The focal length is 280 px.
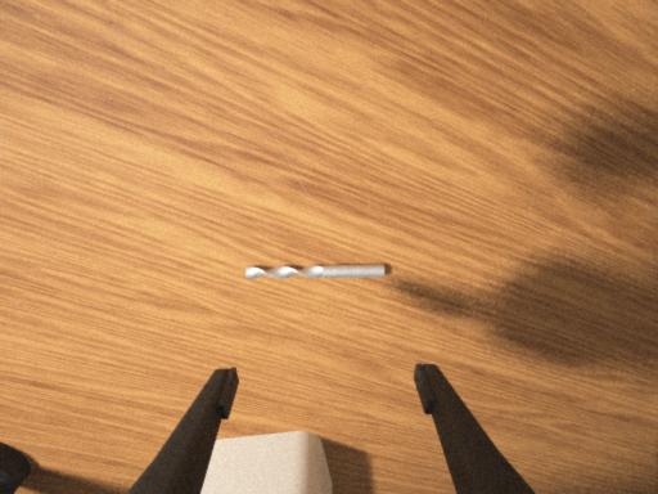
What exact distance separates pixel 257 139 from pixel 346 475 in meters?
0.37

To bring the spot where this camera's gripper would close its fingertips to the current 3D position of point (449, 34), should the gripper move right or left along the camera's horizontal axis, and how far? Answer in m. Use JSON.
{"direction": "right", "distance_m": 0.063}

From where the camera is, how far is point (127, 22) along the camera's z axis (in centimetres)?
14.1

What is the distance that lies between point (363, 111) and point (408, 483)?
0.41 metres

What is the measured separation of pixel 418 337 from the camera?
0.24 metres

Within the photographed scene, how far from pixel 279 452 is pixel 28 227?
27.1 cm

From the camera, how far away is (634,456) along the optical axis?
0.32m

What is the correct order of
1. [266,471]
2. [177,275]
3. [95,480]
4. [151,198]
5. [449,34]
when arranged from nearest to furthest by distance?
[449,34], [151,198], [177,275], [266,471], [95,480]

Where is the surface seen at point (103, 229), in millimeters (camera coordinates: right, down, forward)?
(-149, -11, 188)

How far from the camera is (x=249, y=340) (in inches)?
9.21

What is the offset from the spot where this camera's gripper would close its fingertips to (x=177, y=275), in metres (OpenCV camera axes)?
(-0.108, -0.027, 0.097)

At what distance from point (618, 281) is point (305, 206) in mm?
244

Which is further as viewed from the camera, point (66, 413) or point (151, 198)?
point (66, 413)

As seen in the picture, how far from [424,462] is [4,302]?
1.365ft

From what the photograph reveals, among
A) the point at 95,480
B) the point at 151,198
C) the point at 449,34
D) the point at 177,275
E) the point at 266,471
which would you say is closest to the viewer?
the point at 449,34

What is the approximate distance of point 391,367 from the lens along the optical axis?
252 millimetres

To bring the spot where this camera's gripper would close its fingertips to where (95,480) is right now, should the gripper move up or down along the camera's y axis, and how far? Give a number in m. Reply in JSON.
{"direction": "down", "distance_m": 0.214}

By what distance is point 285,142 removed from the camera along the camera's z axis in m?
0.17

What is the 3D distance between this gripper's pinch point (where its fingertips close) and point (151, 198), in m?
0.15

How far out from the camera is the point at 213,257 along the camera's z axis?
0.655 ft

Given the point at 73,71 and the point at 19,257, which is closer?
the point at 73,71

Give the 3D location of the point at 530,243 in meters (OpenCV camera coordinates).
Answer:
(0.142, -0.002, 0.201)

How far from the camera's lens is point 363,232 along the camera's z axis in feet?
0.64

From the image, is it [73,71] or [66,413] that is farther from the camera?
[66,413]

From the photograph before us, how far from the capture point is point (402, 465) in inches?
12.63

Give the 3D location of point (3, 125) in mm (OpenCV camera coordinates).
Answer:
(-183, -68, 160)

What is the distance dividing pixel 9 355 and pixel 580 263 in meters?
0.46
